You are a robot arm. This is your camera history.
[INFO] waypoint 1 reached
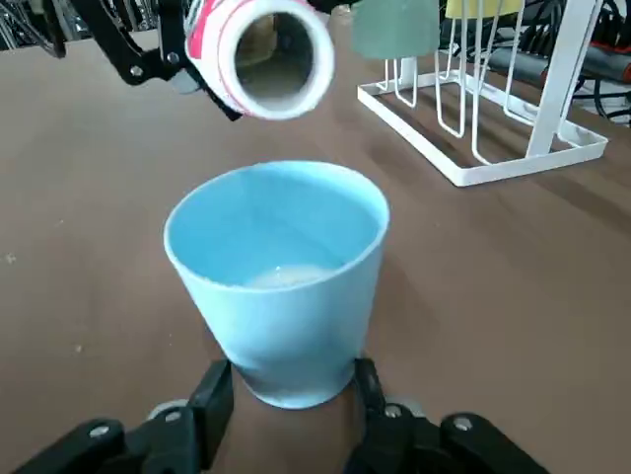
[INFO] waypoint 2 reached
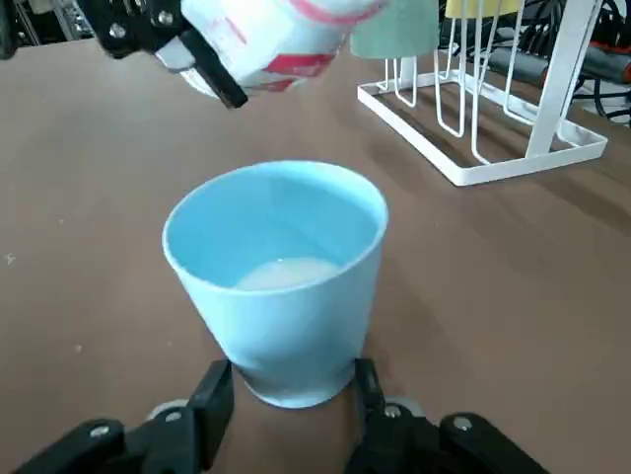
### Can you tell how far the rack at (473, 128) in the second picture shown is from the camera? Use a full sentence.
In camera coordinates, the rack at (473, 128) in the second picture shown has a depth of 12 inches.

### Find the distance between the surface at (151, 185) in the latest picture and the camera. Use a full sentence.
The z-distance from the camera to the surface at (151, 185) in the latest picture is 13 inches.

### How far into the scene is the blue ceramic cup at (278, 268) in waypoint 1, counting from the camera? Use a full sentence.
The estimated depth of the blue ceramic cup at (278, 268) in waypoint 1 from the camera is 7 inches.

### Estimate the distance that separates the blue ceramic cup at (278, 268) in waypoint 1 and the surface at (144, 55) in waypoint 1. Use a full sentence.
The blue ceramic cup at (278, 268) in waypoint 1 and the surface at (144, 55) in waypoint 1 are 5 inches apart.

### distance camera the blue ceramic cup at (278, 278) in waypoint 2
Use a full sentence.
From the lens, the blue ceramic cup at (278, 278) in waypoint 2 is about 7 inches away.

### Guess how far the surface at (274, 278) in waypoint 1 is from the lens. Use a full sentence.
The depth of the surface at (274, 278) in waypoint 1 is 7 inches.

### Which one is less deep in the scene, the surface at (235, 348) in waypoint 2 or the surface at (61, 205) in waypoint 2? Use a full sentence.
Of the two, the surface at (235, 348) in waypoint 2 and the surface at (61, 205) in waypoint 2, the one nearest the camera is the surface at (235, 348) in waypoint 2.

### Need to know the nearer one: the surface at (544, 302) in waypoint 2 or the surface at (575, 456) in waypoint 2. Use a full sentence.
Looking at the surface at (544, 302) in waypoint 2 and the surface at (575, 456) in waypoint 2, the camera sits closer to the surface at (575, 456) in waypoint 2.

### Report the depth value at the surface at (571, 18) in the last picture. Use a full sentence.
Relative to the camera, the surface at (571, 18) in the last picture sits at a depth of 9 inches.

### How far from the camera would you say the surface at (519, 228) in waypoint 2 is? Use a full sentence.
From where the picture was taken, the surface at (519, 228) in waypoint 2 is about 10 inches away.

